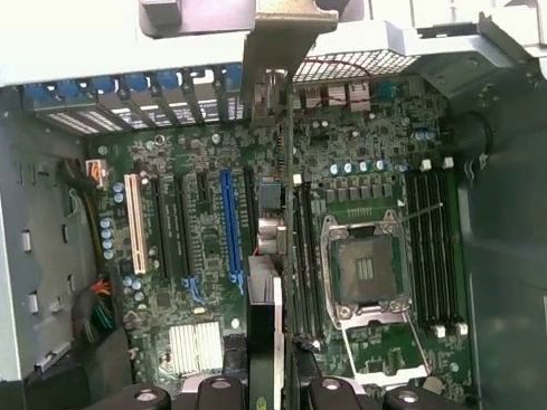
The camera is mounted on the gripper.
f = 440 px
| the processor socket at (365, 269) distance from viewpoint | 40.0 cm |
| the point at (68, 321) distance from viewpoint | 30.9 cm |
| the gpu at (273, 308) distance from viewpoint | 12.9 cm |
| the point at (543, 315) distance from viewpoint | 30.7 cm |
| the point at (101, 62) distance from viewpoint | 23.5 cm |
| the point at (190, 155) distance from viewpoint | 38.9 cm |
